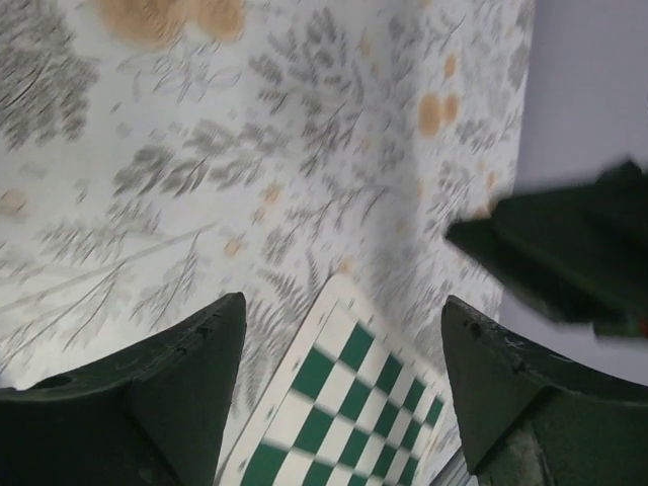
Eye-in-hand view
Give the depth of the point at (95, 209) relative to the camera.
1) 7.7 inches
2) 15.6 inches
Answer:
1
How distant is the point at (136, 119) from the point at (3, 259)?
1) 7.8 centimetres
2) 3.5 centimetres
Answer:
1
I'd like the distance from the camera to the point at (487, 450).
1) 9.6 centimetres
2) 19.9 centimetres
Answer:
1
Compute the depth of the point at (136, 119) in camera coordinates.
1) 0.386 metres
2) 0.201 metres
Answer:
2
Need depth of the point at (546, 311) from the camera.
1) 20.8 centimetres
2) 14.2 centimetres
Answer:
1
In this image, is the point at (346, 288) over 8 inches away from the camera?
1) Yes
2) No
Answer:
1
